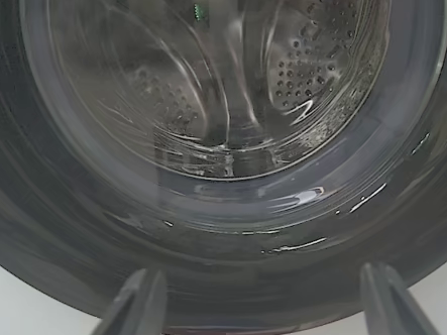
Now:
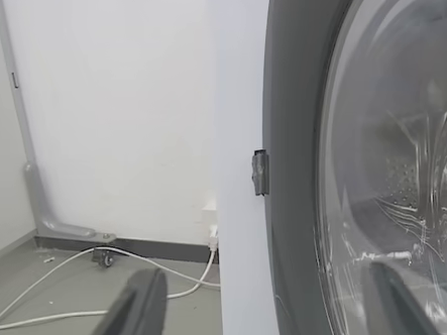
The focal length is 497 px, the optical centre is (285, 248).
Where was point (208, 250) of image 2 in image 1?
out of view
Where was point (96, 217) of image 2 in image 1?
out of view
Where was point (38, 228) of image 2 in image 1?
out of view
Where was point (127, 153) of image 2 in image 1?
out of view
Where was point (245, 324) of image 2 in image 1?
out of view
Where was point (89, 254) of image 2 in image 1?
out of view
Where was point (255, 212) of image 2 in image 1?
out of view
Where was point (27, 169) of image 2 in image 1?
out of view
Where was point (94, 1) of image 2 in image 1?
out of view
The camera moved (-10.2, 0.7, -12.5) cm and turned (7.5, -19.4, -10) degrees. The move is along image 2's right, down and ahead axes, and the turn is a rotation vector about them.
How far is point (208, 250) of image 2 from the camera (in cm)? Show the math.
In image 1: out of view, so can't triangulate
Depth by eye ≈ 128.3 cm
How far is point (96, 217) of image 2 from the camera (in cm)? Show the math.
In image 1: out of view, so can't triangulate
Depth by eye ≈ 132.5 cm
